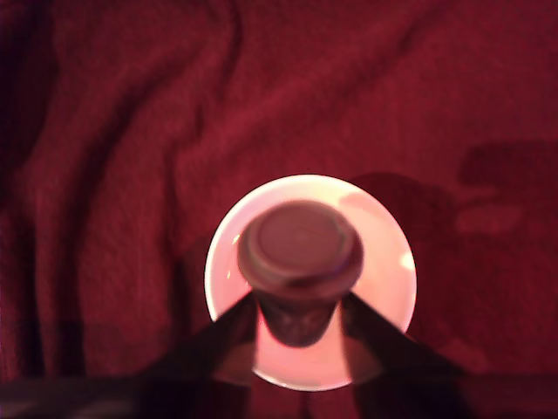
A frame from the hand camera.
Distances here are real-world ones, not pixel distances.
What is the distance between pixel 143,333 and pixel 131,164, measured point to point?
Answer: Around 10.0 cm, point to point.
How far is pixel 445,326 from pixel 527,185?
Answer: approx 10.6 cm
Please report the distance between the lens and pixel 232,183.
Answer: 24.1 cm, roughly.
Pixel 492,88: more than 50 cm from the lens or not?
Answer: Nope
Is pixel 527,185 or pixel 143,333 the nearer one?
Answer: It looks like pixel 143,333 is nearer.
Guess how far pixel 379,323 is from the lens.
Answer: Maybe 9.9 cm.
